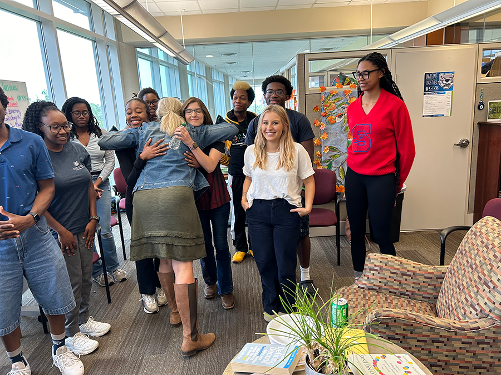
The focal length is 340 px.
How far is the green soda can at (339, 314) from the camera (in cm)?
126.2
